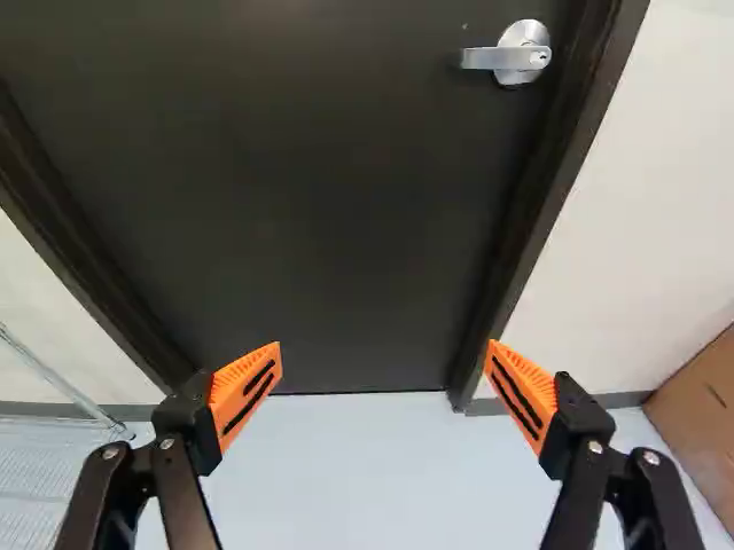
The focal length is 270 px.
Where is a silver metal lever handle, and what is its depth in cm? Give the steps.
Pixel: (502, 57)
Edges: (461, 57), (551, 57)
Size in pixels = 551 − 461 = 90 px
True size ≈ 11.8 cm
Distance = focal length × true size / size in pixels = 270 × 11.8 / 90 = 35.4 cm
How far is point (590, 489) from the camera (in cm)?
8.8
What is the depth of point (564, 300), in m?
0.656
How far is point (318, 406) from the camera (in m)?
1.014
